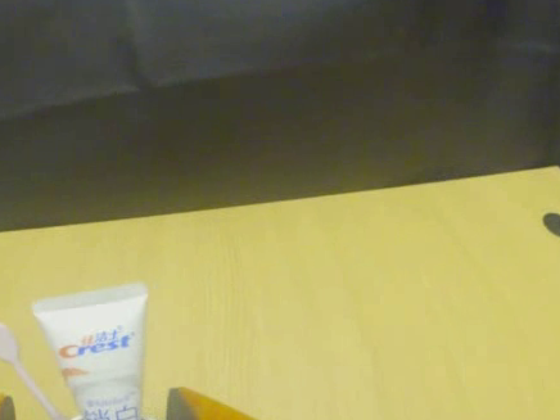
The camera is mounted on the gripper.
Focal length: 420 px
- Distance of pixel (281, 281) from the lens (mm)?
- Estimated at 446 millimetres.
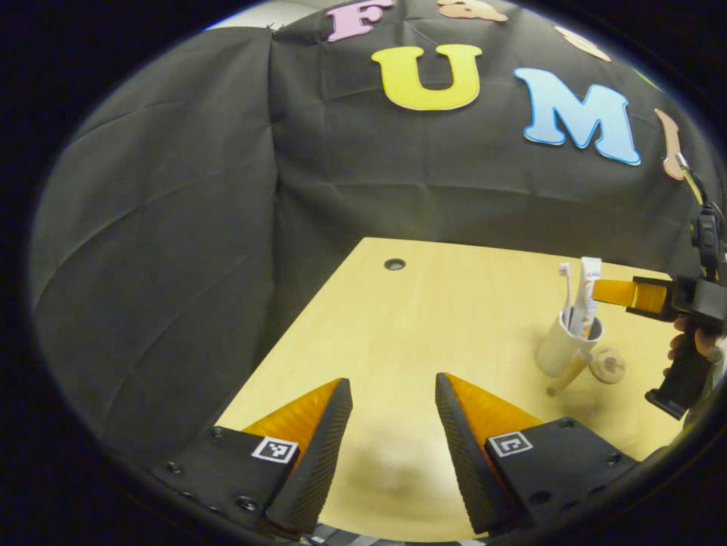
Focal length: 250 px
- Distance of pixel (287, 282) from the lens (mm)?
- Estimated at 1145 millimetres.
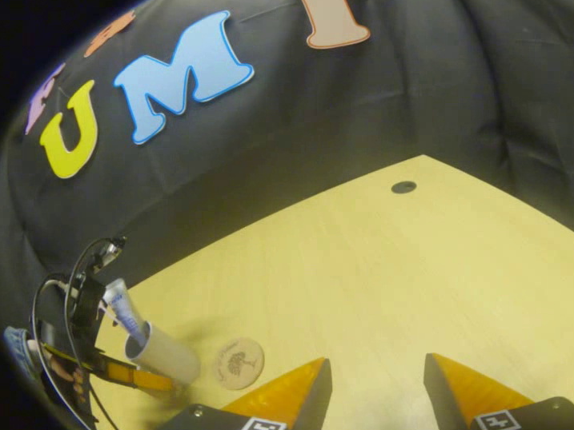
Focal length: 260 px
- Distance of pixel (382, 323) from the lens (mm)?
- Estimated at 267 millimetres.
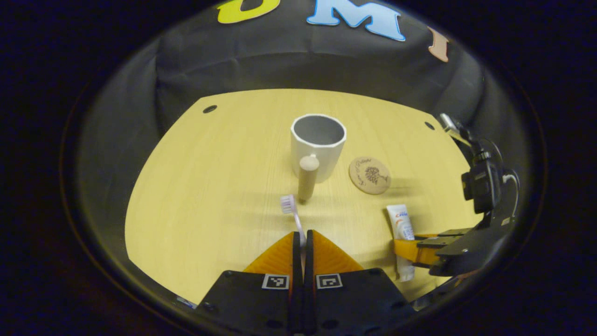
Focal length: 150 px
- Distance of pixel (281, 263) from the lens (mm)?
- Estimated at 82 millimetres.
